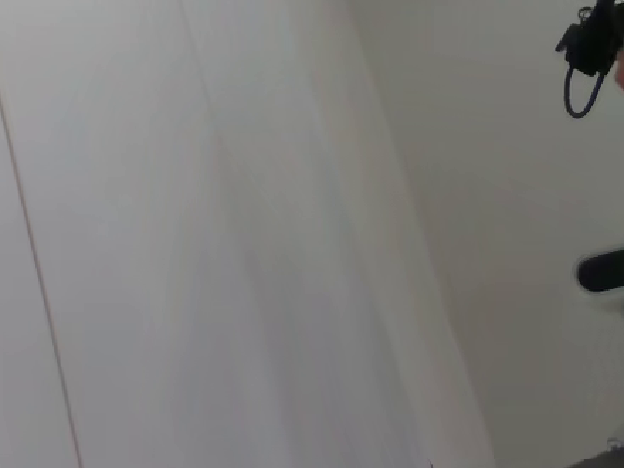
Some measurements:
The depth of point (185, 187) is 3ft.
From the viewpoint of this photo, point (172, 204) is 3ft away.
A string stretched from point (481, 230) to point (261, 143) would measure 2ft.
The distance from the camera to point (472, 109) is 6ft.
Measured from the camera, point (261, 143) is 4ft away.
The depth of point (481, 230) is 5ft.
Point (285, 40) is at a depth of 4ft.
